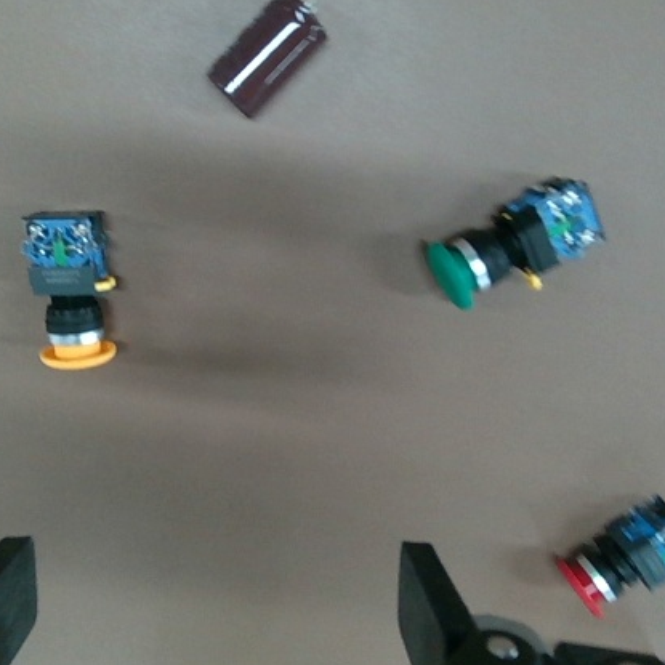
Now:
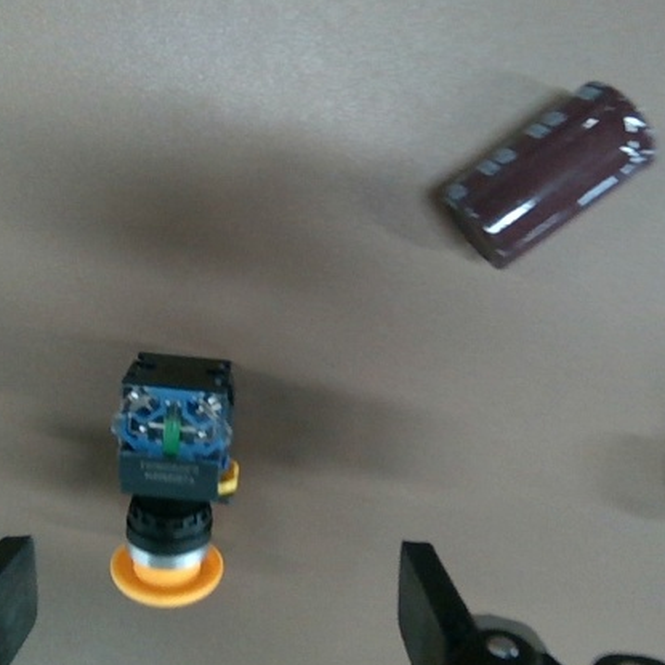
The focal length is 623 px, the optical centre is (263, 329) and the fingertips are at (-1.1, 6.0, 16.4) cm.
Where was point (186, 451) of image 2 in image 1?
[70, 262]
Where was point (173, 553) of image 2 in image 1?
[75, 332]
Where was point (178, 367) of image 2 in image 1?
[63, 213]
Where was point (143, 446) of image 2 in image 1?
[42, 261]
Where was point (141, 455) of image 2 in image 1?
[42, 267]
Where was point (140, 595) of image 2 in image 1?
[60, 365]
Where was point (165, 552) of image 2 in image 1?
[69, 332]
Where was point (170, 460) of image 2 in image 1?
[60, 268]
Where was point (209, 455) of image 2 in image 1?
[84, 263]
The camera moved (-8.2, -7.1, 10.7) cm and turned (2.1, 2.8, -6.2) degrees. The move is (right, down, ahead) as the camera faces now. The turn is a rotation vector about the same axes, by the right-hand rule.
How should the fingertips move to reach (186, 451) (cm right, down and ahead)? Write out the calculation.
In image 1: (70, 262)
Lens distortion: small
With the camera's turn undone = (70, 262) rotated by (-2.1, -2.8, 6.2) degrees = (44, 262)
Disparity in y = 262 - 451 = -189 px
Pixels from centre = 262 - 329 = -67 px
Depth = (focal length · move down - pixels from centre · move ahead) / disparity = (623 · (-7.1) - (-67) · 10.7) / (-189) = (-4423.3 - (-716.9)) / (-189) = -3706.4 / (-189) = 19.6 cm
Right of the camera = (x - centre x) · depth / focal length = (186 - 263) · 19.6 / 623 = -2.4 cm
Down from the camera = (y - centre y) · depth / focal length = (451 - 329) · 19.6 / 623 = 3.8 cm
From the fingertips = (right, down, depth) - fingertips = (-2.4, 3.8, 19.6) - (-1.1, 6.0, 16.4) = (-1.3, -2.2, 3.2) cm
Is that point where the fingertips would close? no
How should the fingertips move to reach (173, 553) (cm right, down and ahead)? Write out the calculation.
In image 1: (75, 332)
Lens distortion: small
With the camera's turn undone = (75, 332) rotated by (-2.1, -2.8, 6.2) degrees = (41, 333)
Disparity in y = 333 - 553 = -220 px
Pixels from centre = 333 - 329 = 4 px
Depth = (focal length · move down - pixels from centre · move ahead) / disparity = (623 · (-7.1) - 4 · 10.7) / (-220) = (-4423.3 - 42.8) / (-220) = -4466.1 / (-220) = 20.3 cm
Right of the camera = (x - centre x) · depth / focal length = (173 - 263) · 20.3 / 623 = -2.9 cm
Down from the camera = (y - centre y) · depth / focal length = (553 - 329) · 20.3 / 623 = 7.3 cm
From the fingertips = (right, down, depth) - fingertips = (-2.9, 7.3, 20.3) - (-1.1, 6.0, 16.4) = (-1.8, 1.3, 3.9) cm
Is that point where the fingertips would close? no
